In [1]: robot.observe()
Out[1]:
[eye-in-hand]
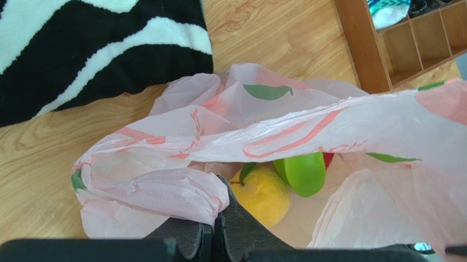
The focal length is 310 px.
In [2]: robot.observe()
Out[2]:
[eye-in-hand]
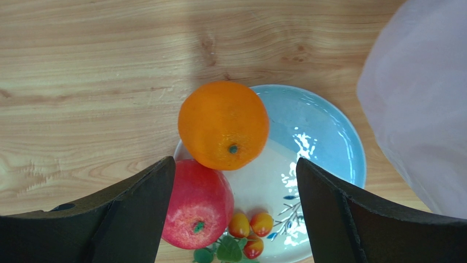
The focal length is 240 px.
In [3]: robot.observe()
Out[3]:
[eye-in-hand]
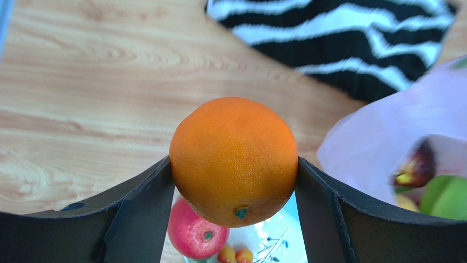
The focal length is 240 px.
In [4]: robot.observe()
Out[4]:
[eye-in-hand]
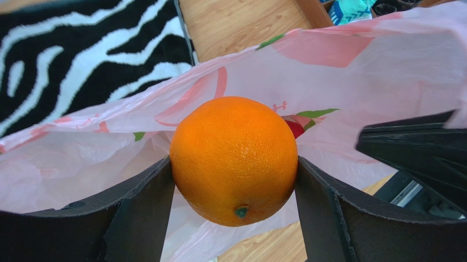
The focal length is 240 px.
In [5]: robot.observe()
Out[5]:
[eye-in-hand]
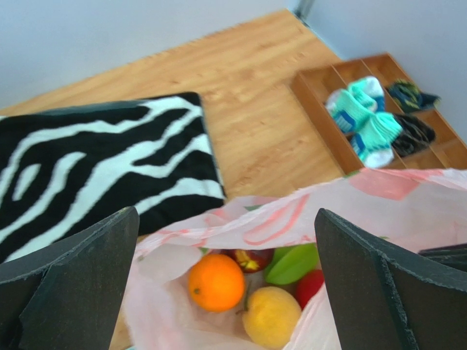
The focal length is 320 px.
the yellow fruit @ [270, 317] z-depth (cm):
39.4
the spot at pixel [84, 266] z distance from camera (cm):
9.4
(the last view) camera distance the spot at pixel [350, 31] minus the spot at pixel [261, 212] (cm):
51.1
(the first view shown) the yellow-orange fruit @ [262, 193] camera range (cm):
35.0
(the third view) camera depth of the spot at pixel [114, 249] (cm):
7.2
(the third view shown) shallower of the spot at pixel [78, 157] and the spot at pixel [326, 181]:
spot at pixel [326, 181]
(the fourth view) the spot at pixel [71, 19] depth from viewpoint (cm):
40.5
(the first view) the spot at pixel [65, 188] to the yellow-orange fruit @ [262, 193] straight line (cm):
21.5
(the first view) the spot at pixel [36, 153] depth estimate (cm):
30.9
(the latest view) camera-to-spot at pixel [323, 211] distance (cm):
14.7
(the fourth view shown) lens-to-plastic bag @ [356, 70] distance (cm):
17.3
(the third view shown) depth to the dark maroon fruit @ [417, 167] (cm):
32.7
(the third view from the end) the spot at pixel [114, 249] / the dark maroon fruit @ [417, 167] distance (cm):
38.7
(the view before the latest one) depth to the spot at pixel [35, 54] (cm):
38.5
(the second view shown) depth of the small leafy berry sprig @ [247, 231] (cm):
25.0
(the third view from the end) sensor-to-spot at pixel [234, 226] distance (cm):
12.8
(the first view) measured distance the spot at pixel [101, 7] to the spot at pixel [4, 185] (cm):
20.5
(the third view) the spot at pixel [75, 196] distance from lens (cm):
31.8
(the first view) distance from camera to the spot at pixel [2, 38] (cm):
26.8
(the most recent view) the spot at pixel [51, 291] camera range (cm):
7.7
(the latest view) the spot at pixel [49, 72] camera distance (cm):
54.6
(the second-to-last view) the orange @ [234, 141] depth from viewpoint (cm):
11.2
